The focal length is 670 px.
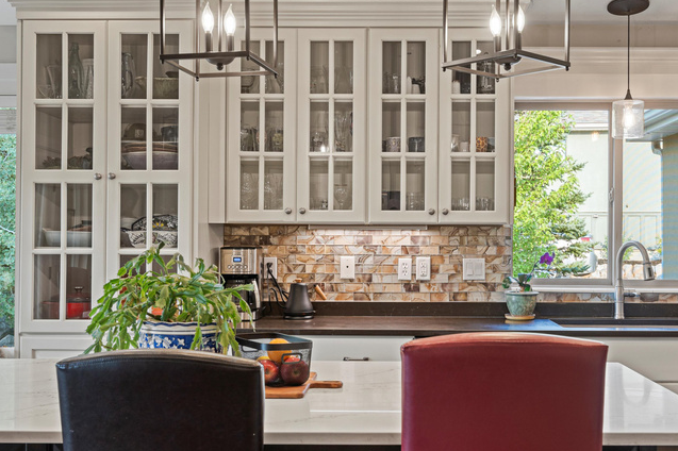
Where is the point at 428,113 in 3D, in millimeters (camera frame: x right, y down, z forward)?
(442, -553, 3280)

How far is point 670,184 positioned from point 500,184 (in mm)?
1084

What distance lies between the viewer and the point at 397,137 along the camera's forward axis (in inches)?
131

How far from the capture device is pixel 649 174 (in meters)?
3.61

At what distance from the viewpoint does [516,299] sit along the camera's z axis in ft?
10.9

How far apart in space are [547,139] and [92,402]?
9.72 ft

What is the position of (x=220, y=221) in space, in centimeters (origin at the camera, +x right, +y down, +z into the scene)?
(-58, -2, 338)

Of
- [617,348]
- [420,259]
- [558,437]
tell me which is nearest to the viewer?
[558,437]

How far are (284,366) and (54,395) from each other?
592 millimetres

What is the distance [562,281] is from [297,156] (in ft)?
5.17

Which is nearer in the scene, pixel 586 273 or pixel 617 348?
pixel 617 348

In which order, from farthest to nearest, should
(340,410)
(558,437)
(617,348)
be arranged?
(617,348) → (340,410) → (558,437)

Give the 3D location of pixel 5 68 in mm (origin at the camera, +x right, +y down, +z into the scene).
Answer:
(-1804, -854, 3765)

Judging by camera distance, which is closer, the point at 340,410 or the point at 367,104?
the point at 340,410

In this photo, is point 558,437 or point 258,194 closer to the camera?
point 558,437

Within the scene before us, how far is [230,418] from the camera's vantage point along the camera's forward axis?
4.05 feet

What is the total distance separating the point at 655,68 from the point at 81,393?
3308 millimetres

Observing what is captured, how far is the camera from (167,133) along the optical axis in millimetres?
3262

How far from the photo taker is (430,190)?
10.8 ft

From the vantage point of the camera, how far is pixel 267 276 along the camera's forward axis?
3.58m

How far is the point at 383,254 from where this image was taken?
3569mm

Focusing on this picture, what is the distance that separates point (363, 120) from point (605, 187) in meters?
1.41

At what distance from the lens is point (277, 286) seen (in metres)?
3.50
